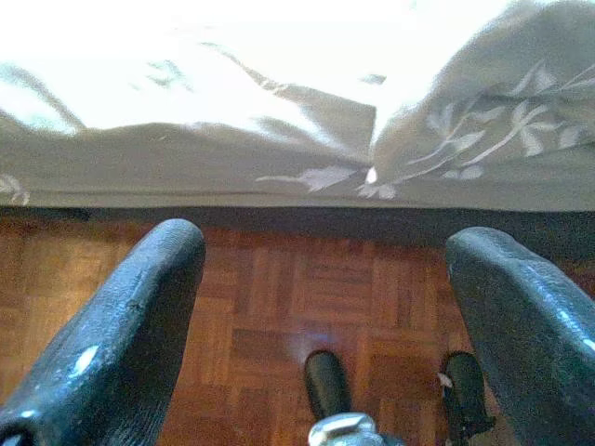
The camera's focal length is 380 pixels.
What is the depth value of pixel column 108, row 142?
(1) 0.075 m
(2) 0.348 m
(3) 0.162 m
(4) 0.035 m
(2)
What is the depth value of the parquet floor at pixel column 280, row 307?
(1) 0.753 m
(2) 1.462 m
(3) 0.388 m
(1)
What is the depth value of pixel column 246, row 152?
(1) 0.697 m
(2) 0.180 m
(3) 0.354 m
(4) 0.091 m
(3)
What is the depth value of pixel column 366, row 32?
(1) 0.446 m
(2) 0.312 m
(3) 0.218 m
(2)
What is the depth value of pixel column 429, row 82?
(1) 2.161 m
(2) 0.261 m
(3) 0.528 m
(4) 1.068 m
(2)
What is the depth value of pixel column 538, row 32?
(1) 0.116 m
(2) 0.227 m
(2)
